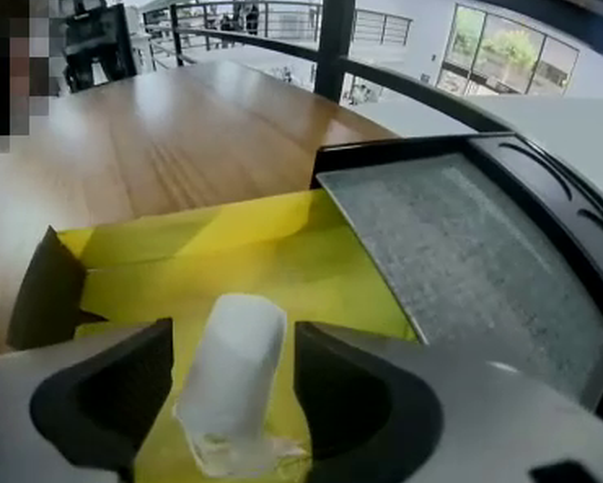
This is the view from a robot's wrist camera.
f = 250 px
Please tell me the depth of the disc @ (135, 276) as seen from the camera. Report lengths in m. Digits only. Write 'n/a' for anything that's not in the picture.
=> n/a
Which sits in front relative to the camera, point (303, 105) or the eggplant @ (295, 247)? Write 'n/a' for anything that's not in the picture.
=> n/a
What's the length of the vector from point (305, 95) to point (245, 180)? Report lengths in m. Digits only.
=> 0.292
